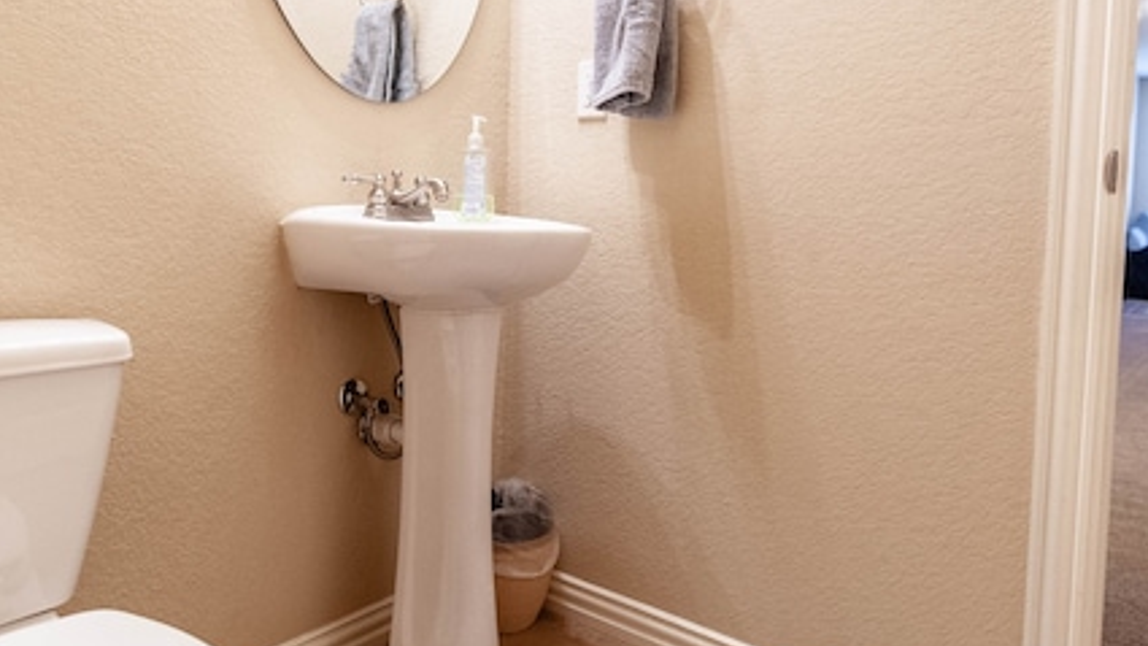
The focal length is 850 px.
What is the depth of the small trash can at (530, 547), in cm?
161.3
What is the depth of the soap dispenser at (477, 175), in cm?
142.5
